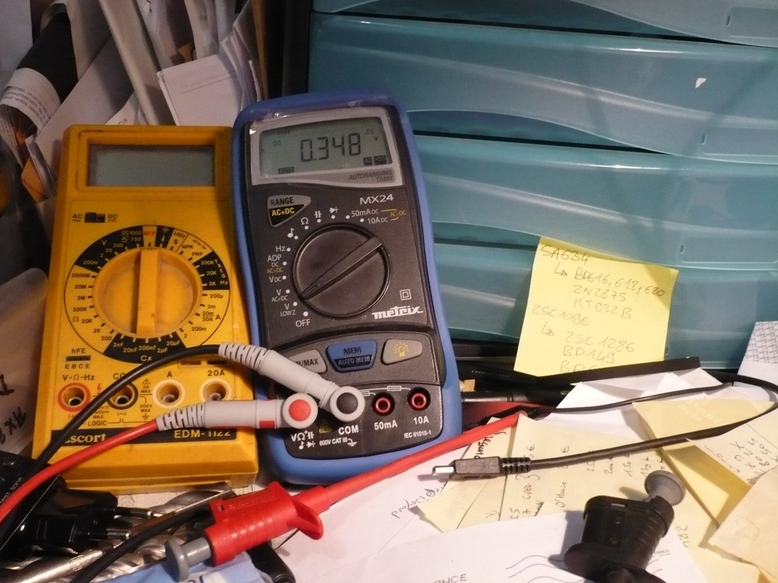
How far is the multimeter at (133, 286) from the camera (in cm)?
40.5
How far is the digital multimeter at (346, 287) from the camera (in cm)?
39.5
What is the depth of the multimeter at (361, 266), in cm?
39.5
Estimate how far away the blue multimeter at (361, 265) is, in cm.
39.5
